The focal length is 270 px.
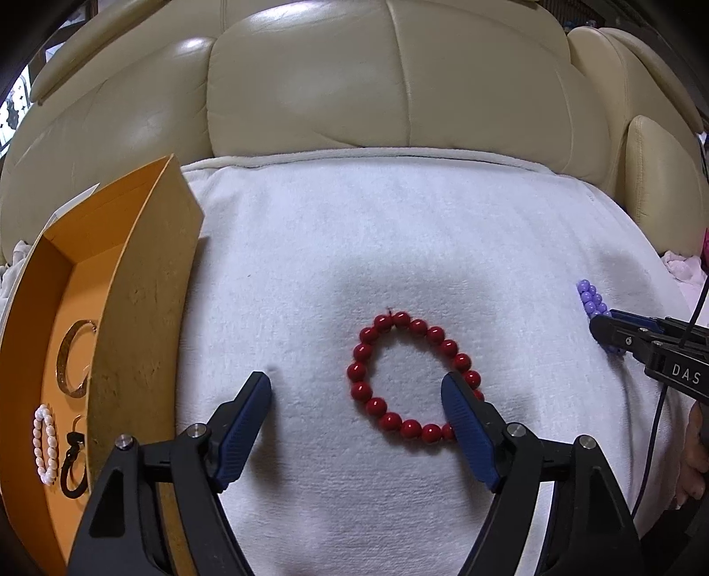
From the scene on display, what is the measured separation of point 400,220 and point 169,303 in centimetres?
16.1

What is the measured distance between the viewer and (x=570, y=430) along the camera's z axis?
101mm

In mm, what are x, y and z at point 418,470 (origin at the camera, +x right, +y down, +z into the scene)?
(28, 72, 99)

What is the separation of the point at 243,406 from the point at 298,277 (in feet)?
0.289

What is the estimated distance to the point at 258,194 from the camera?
0.217 m

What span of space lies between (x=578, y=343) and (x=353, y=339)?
0.475 ft

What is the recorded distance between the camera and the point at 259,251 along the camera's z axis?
17.2cm

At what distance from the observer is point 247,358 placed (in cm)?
12.9

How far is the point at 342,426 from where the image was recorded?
111 millimetres

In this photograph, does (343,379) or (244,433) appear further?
(343,379)

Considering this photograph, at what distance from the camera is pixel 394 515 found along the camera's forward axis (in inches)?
3.51

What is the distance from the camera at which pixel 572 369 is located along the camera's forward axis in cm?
12.1

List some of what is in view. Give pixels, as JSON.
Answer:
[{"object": "red bracelet", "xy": [410, 377]}]

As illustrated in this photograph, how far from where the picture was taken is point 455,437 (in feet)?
0.344

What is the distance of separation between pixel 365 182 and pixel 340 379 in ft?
0.572

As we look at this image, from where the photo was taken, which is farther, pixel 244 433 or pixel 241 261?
pixel 241 261

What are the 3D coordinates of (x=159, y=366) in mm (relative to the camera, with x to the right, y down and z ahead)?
(-98, 31, 109)

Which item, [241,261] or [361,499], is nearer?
[361,499]
